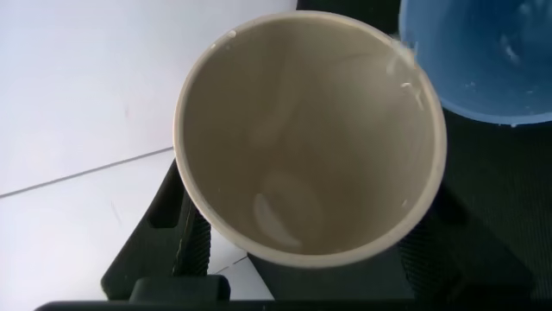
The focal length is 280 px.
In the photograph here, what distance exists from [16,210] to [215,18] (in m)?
0.332

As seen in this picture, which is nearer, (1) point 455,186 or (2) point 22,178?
(1) point 455,186

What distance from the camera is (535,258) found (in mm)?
177

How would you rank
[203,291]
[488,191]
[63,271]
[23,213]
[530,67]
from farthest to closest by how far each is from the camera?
[63,271]
[23,213]
[488,191]
[530,67]
[203,291]

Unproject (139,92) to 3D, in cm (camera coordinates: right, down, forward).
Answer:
(-15.3, -7.3, 32.3)

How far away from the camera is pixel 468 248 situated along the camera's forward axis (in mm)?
71

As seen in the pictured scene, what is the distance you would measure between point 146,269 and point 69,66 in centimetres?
29.9

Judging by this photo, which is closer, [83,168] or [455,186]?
[455,186]

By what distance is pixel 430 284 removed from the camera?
79mm

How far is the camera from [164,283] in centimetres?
6.4

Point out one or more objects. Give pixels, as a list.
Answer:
- beige cup (310, 137)

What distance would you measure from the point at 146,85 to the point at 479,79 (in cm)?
31.2

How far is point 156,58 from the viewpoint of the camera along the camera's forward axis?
12.19 inches

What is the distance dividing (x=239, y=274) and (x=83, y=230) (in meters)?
0.388

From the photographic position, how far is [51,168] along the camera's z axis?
12.92 inches

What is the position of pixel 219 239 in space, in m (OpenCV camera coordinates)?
(-0.110, 0.183, 0.599)

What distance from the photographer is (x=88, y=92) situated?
0.301 metres

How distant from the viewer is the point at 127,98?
1.054 ft
